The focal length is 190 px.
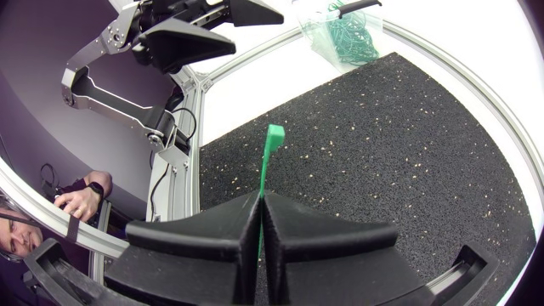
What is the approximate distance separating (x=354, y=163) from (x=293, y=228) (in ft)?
0.904

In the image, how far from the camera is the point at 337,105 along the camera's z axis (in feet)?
1.219

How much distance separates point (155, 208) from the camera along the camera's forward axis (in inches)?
17.92

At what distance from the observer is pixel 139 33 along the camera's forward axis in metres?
0.182

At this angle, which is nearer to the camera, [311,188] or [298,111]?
[311,188]

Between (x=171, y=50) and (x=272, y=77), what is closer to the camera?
(x=171, y=50)

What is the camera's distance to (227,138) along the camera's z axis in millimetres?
464

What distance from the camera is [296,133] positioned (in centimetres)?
37.9

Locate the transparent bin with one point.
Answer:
(342, 36)

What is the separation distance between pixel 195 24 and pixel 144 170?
5.207 feet

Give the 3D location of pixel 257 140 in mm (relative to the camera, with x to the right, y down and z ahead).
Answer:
(-13, -6, 414)

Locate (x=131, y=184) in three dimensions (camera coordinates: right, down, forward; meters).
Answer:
(-1.031, 0.316, 1.222)

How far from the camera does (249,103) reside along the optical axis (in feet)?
1.754

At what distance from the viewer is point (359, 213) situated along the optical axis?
0.785 feet

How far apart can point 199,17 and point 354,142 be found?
0.983 ft

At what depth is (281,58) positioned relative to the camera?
0.616 metres

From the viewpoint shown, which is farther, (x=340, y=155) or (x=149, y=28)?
(x=340, y=155)

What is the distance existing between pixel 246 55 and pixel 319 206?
24.08 inches
